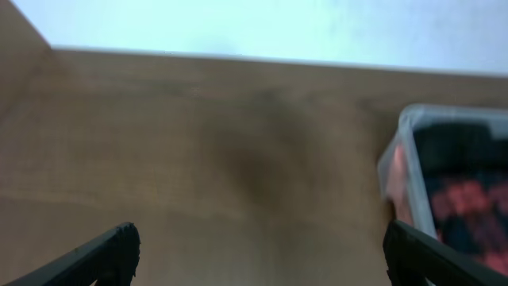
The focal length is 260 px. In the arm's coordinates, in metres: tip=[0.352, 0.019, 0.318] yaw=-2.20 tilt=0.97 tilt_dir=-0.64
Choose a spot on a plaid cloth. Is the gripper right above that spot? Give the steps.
Plaid cloth: at (468, 198)
Spot straight below the gripper: (251, 274)
Gap right in the image ≈ 0.249 m
Gap up in the image ≈ 0.074 m
Image right, in the arm's axes = (cos(yaw), sin(yaw)) = (cos(-2.20), sin(-2.20)) = (-0.589, -0.808)
Image up, in the arm's axes = (-sin(yaw), cos(yaw)) = (0.808, -0.589)
Move = gap right * image right + gap up * image up = 0.249 * (-0.589, -0.808) + 0.074 * (0.808, -0.589) = (-0.087, -0.245) m
Goal = tip + move = (0.352, 0.019) + (-0.087, -0.245) = (0.265, -0.226) m
Distance to move = sqrt((-0.087)^2 + (-0.245)^2) = 0.260 m
Lined up (within 0.02 m)? 0.260 >= 0.02, so no
